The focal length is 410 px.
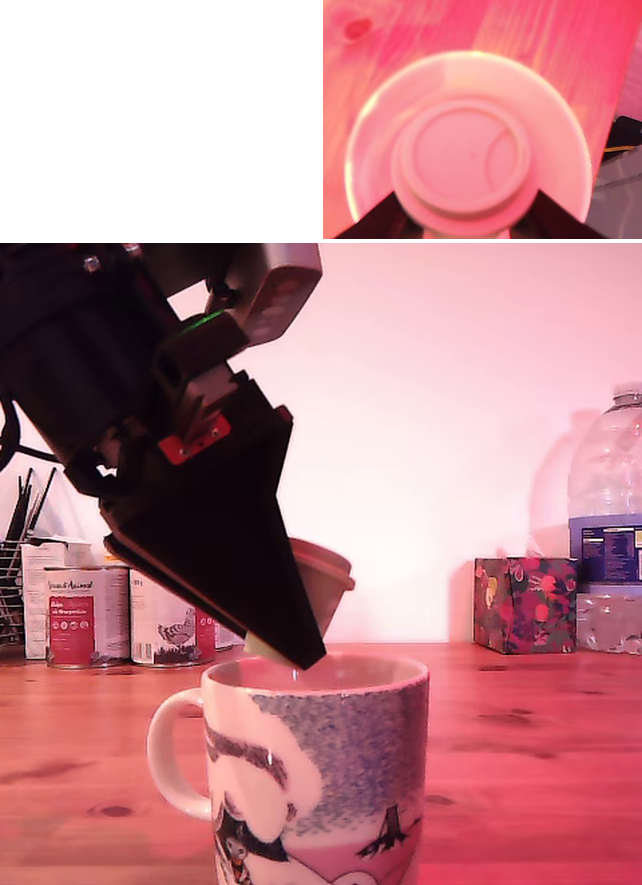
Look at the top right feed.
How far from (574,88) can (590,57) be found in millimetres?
21

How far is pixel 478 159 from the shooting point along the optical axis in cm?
9.5

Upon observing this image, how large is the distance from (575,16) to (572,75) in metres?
0.04

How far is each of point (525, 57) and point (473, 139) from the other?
0.14 m

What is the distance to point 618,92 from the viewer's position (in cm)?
23.5

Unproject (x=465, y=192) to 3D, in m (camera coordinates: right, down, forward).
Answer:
(-0.004, 0.016, 0.090)

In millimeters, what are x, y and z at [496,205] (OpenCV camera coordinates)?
(3, 18, 89)

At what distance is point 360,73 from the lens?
22.0cm

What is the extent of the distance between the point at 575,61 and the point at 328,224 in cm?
15.9

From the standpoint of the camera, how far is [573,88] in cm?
23.2

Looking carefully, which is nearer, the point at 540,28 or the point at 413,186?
the point at 413,186

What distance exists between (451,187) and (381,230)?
0.02 m

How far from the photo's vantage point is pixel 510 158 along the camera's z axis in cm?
9.5

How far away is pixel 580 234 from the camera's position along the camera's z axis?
0.293 feet

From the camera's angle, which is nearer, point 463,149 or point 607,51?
point 463,149

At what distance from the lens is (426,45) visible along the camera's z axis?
0.23 metres

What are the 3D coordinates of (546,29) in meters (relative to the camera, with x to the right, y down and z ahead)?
(0.037, -0.052, 0.236)

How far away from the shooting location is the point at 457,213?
0.09 m

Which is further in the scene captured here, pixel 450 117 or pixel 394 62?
pixel 394 62

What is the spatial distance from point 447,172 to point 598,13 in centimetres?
18.3

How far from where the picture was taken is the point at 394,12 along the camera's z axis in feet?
0.75
